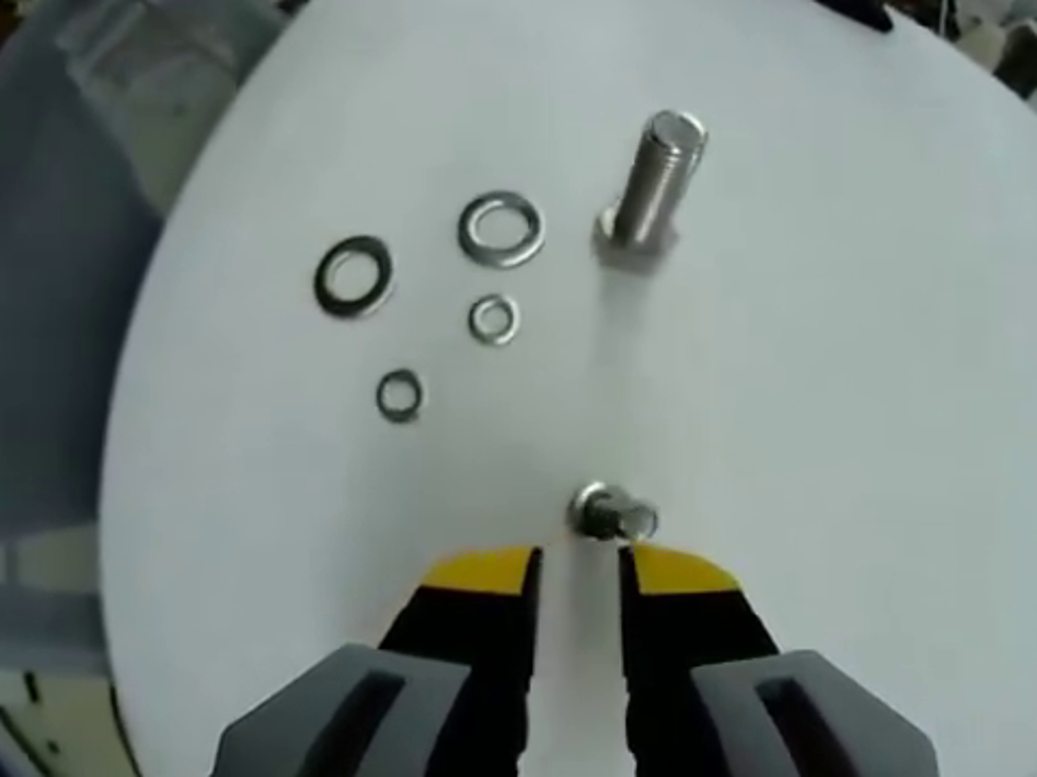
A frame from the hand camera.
The real width of the outer steel washer at (483, 252) is roughly 3.5 cm.
